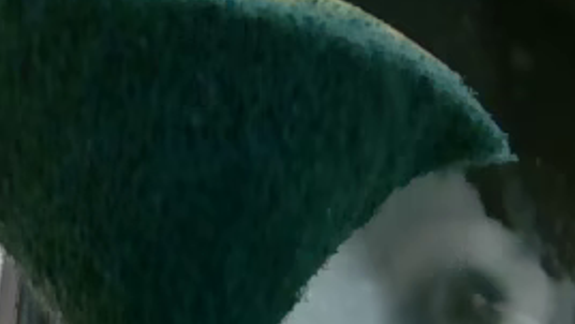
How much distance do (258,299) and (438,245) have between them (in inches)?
11.25

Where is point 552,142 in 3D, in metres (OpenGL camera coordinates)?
(0.124, 0.010, -0.360)

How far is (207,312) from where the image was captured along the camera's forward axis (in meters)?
0.068

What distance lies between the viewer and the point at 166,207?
6.5 centimetres

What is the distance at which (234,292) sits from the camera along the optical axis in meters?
0.068

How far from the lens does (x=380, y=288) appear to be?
13.26 inches

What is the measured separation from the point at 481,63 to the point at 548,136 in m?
0.050

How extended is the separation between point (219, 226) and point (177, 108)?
1.2 cm

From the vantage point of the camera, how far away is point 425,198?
13.39 inches

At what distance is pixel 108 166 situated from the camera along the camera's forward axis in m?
0.063

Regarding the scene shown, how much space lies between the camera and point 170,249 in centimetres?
6.6

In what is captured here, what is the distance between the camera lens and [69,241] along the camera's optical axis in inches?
2.59

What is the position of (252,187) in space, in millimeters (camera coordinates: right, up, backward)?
(-4, -2, -66)

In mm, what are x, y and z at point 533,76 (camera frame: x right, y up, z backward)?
(114, 42, -353)

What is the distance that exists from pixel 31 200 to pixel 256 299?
24 mm

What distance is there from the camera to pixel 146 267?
0.066 metres
